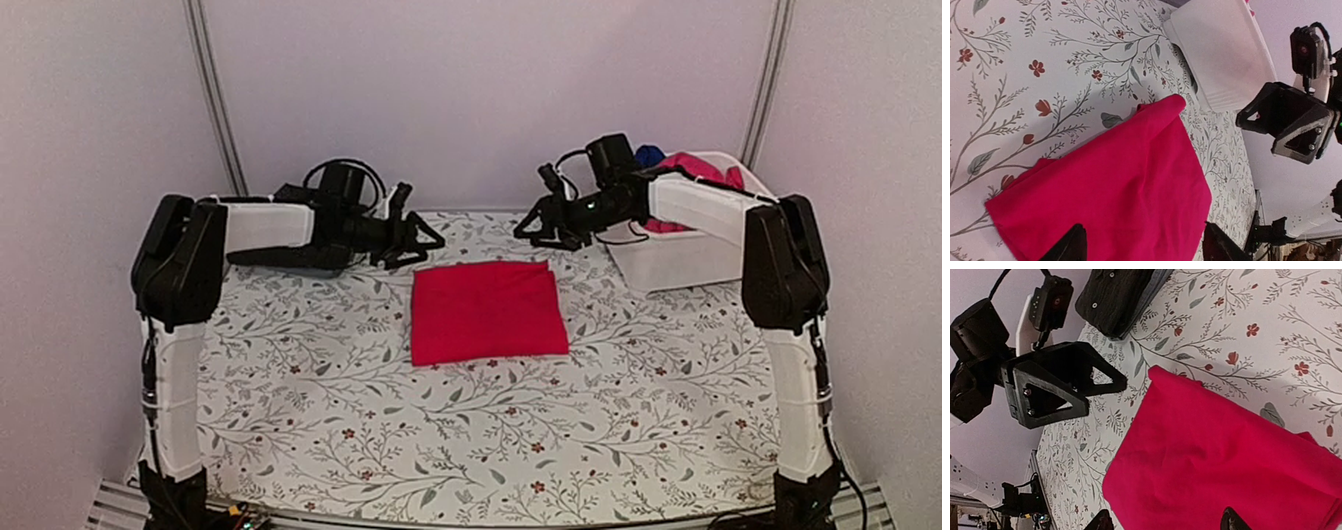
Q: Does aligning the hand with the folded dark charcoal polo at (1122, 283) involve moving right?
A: No.
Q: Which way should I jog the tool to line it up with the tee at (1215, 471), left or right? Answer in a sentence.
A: For alignment with the tee at (1215, 471), the direction of travel is right.
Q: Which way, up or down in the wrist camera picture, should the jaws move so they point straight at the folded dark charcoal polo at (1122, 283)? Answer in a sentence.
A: To line up on the folded dark charcoal polo at (1122, 283), the camera view shows the gripper should go up.
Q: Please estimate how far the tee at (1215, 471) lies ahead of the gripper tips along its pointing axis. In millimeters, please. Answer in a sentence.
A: The fingertips would draw even with the tee at (1215, 471) after a forward move of 90 mm.
